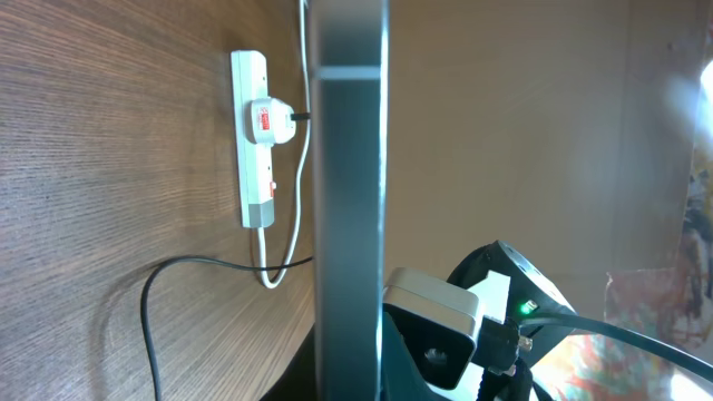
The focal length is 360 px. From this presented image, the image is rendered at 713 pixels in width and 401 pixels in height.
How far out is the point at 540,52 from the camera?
745 mm

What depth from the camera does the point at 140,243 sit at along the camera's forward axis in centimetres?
25.9

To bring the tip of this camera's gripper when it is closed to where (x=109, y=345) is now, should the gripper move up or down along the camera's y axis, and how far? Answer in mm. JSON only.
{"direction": "down", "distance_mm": 60}

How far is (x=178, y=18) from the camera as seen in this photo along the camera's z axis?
0.31 meters

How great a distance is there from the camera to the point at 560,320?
0.688 ft

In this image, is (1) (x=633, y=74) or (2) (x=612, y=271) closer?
(1) (x=633, y=74)

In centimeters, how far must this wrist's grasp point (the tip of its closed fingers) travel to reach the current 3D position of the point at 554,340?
18.7

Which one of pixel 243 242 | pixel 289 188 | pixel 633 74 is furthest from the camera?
pixel 633 74

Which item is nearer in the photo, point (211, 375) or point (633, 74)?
point (211, 375)

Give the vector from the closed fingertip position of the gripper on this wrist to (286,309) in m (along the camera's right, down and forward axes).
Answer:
(-0.114, 0.142, 0.494)

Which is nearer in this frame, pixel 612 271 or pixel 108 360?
pixel 108 360

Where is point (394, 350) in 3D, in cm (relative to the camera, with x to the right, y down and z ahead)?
(0.7, 2.9, 7.0)

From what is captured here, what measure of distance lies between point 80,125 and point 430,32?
69.6 cm

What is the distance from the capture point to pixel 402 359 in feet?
0.22

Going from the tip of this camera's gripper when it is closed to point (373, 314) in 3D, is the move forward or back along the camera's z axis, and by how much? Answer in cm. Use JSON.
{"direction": "back", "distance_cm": 4.1}

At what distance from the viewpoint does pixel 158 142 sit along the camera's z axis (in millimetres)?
279

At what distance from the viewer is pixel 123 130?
0.799ft

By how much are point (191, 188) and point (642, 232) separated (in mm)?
926

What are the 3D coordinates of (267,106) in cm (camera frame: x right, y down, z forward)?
(-9.6, -10.2, 38.5)

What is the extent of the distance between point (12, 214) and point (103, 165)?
0.199 feet

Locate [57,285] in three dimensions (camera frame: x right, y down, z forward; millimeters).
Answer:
(-165, 46, 196)

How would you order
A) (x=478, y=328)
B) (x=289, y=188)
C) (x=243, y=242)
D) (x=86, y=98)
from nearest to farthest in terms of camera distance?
(x=478, y=328), (x=86, y=98), (x=243, y=242), (x=289, y=188)

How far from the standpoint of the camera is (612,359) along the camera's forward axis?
2.32 meters

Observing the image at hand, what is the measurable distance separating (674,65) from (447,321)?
0.92 metres

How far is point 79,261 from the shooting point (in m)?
0.21

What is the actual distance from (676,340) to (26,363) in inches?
126.75

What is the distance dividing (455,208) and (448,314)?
0.70 m
